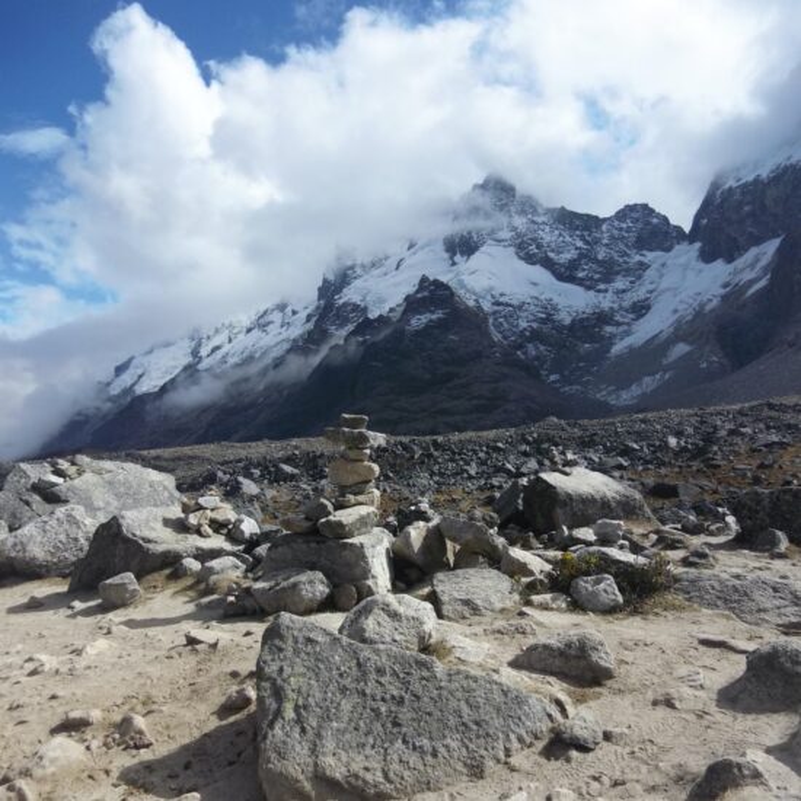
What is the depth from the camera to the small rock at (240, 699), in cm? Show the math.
Opposite edges: (221, 706), (255, 692)
Physical size parallel to the image plane ≈ 41.6 cm
Apparent size = √((255 - 221)² + (706 - 692)²) = 37 px
Focal length ≈ 700 px
Depth = focal length × physical size / apparent size = 700 × 41.6 / 37 = 787.0 cm
